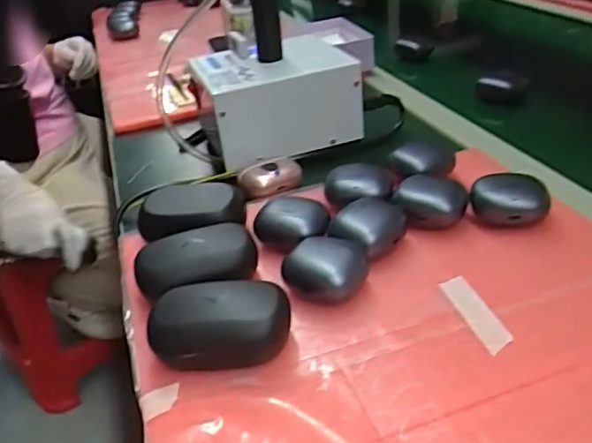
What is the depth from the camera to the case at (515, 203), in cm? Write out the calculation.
Opposite edges: (470, 199), (551, 199)
True span parallel to the image plane ≈ 6.4 cm
Span in pixels = 551 - 470 = 81 px
Focal length ≈ 560 px
Depth = focal length * true span / span in pixels = 560 * 6.4 / 81 = 44.2 cm
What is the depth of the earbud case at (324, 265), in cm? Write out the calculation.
Opposite edges: (281, 269), (368, 269)
True span parallel to the image plane ≈ 6.1 cm
Span in pixels = 368 - 281 = 87 px
Depth = focal length * true span / span in pixels = 560 * 6.1 / 87 = 39.3 cm
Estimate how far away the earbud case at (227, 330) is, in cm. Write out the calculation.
Opposite edges: (147, 324), (290, 324)
True span parallel to the image plane ≈ 9.0 cm
Span in pixels = 290 - 147 = 143 px
Depth = focal length * true span / span in pixels = 560 * 9.0 / 143 = 35.2 cm
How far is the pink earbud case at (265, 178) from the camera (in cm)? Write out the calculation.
Opposite edges: (239, 185), (301, 167)
True span parallel to the image plane ≈ 6.0 cm
Span in pixels = sqrt((301 - 239)^2 + (185 - 167)^2) = 65 px
Depth = focal length * true span / span in pixels = 560 * 6.0 / 65 = 51.7 cm
